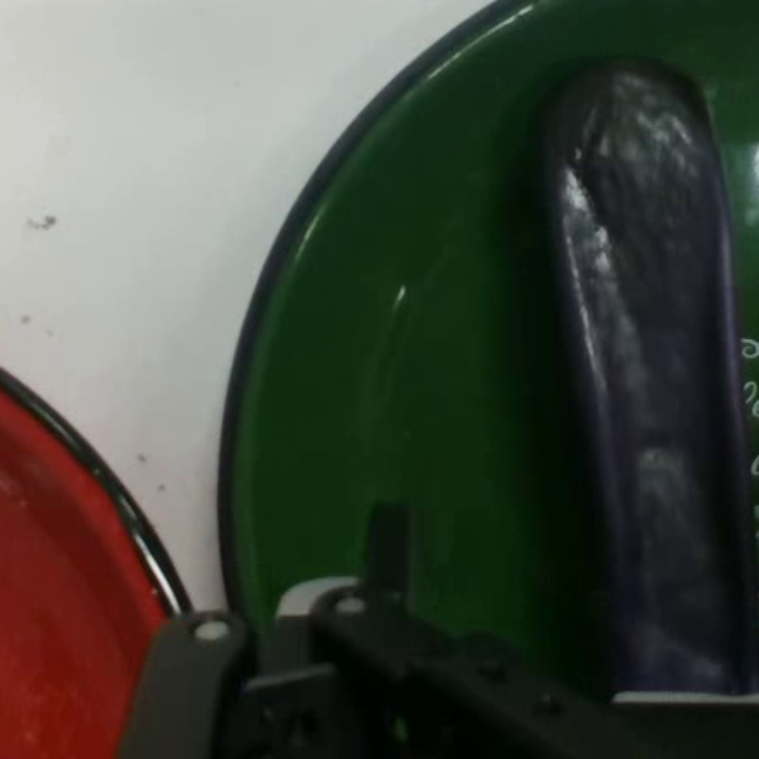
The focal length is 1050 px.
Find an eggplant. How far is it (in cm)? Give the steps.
Position in the image: (634, 192)
Opposite edges: (576, 391), (740, 369)
Size in the image = √((740 − 576)² + (391 − 369)²) = 165 px
Actual size ≈ 3.3 cm
Distance = focal length × actual size / size in the image = 1050 × 3.3 / 165 = 21.0 cm
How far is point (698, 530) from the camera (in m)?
0.207
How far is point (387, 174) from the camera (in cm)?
22.5
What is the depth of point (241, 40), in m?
0.250
